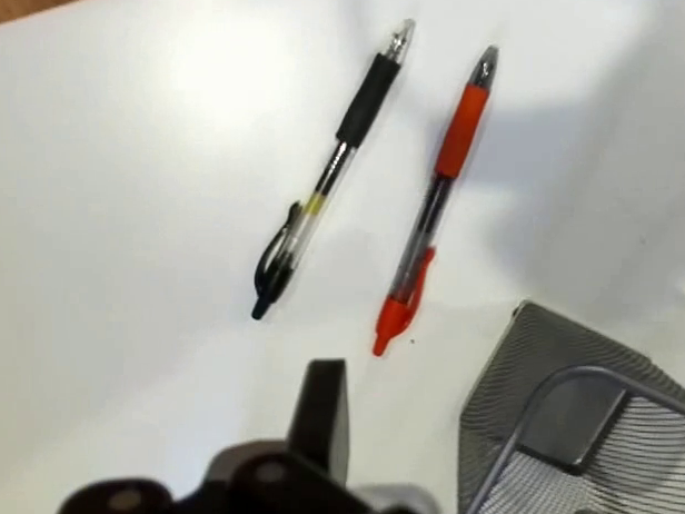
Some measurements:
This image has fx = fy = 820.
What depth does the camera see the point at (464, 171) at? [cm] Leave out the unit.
35.7
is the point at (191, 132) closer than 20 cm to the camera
no
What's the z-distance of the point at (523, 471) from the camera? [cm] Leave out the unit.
39.2
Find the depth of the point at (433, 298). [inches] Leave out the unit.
14.7
